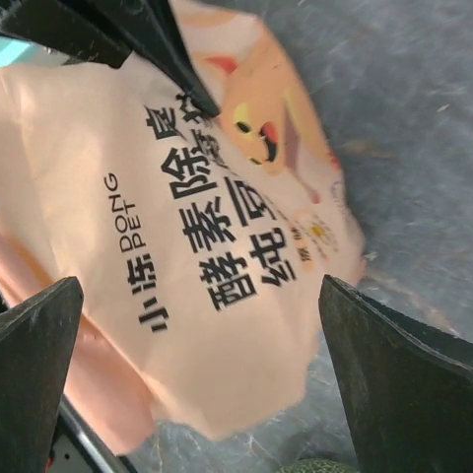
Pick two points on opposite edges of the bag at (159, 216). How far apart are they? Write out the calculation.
Physical size: about 16.8 cm
Edges: (111, 69), (231, 434)
Size in pixels = sqrt((231 - 111)^2 + (434 - 69)^2) = 384 px
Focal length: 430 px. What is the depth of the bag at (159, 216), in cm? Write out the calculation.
Depth = focal length * physical size / size in pixels = 430 * 16.8 / 384 = 18.8 cm
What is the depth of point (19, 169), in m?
0.163
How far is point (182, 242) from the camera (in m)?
0.188
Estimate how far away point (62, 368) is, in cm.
12.9
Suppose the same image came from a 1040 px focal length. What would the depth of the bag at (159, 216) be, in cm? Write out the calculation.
Depth = focal length * physical size / size in pixels = 1040 * 16.8 / 384 = 45.5 cm
